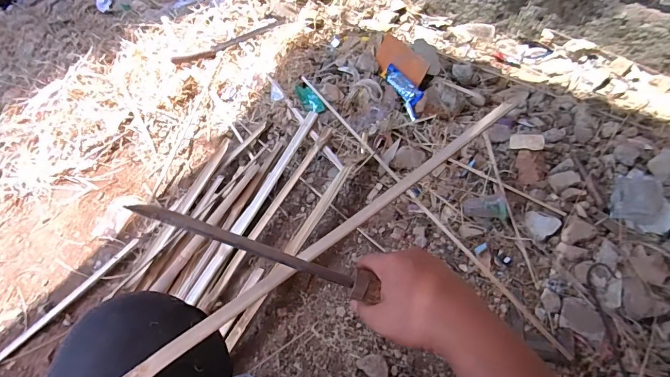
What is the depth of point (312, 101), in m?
1.124
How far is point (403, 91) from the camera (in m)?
1.084
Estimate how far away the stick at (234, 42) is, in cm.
128.4
